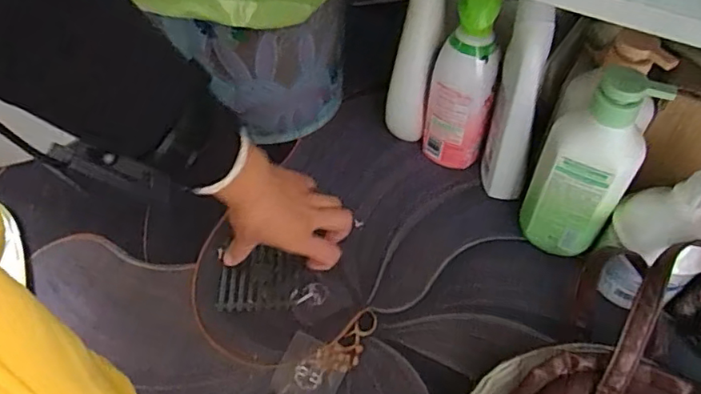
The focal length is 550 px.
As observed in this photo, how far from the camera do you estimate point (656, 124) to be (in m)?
0.480

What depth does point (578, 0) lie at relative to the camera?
32.7 centimetres

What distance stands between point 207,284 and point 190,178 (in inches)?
6.95

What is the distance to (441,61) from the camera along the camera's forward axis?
557 mm

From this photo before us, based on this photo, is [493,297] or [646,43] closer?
[646,43]

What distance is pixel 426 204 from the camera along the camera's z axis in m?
0.620

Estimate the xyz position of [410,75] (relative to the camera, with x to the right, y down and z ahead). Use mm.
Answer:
(67, -134, 608)

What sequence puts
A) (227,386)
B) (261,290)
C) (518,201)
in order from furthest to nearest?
(518,201), (261,290), (227,386)

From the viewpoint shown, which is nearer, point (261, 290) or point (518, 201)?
point (261, 290)

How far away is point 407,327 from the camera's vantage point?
1.734 ft

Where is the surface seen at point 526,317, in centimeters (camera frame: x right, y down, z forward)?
(16.9, 11.5, 52.8)

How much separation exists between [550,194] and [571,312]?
0.114 m

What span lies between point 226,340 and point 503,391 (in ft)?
0.837

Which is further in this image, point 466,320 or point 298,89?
point 298,89

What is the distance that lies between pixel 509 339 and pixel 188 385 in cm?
29.7

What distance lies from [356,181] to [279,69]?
154 mm

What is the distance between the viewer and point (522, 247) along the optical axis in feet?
1.915

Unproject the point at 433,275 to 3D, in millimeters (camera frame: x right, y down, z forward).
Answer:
(85, 80, 566)

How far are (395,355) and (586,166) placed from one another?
238 mm

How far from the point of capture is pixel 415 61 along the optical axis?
1.946 ft

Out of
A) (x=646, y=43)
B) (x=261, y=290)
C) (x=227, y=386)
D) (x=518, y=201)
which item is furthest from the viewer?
(x=518, y=201)

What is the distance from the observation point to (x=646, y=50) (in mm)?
441

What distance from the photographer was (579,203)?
493mm
